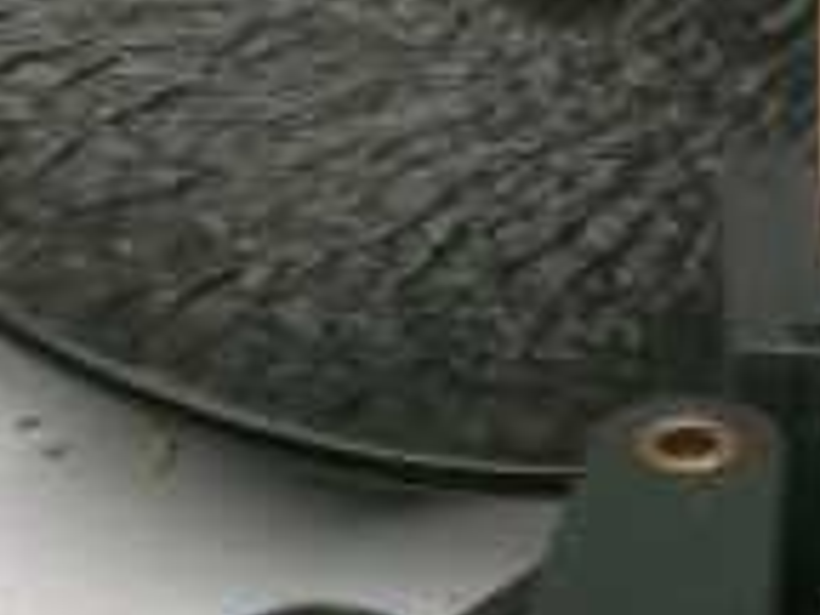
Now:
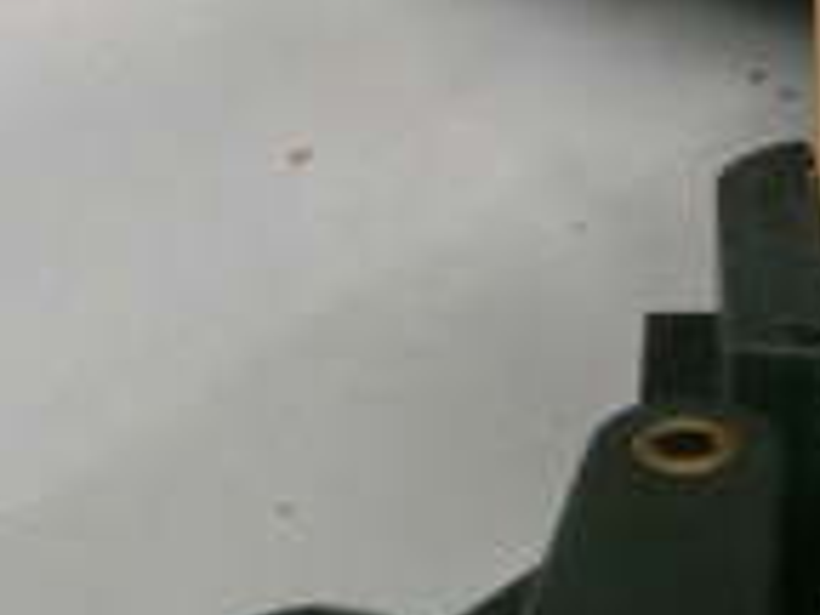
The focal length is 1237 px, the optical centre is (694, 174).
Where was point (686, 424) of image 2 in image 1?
on the gripper
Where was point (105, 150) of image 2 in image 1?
out of view
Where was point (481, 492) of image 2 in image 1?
out of view
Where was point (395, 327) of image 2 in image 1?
out of view
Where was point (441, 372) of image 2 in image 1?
out of view
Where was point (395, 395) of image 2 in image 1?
out of view
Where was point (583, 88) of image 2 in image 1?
out of view
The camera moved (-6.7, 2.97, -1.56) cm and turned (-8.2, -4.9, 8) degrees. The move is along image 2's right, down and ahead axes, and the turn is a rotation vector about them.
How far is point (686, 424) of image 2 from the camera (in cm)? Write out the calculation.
In image 1: it moves with the camera, so can't triangulate
Depth by eye ~ 7.3 cm
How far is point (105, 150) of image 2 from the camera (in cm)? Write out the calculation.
In image 1: out of view, so can't triangulate
Depth by eye ~ 14.4 cm
